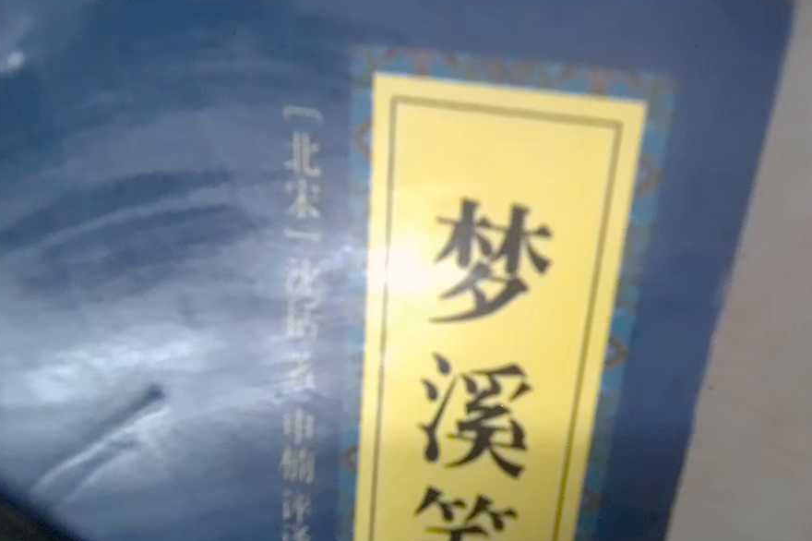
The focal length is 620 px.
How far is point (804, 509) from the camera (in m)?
0.13
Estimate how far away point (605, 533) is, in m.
0.08
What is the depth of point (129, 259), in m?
0.08
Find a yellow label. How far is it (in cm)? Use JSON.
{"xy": [506, 170], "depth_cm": 7.1}
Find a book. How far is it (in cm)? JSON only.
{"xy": [259, 211], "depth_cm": 7.7}
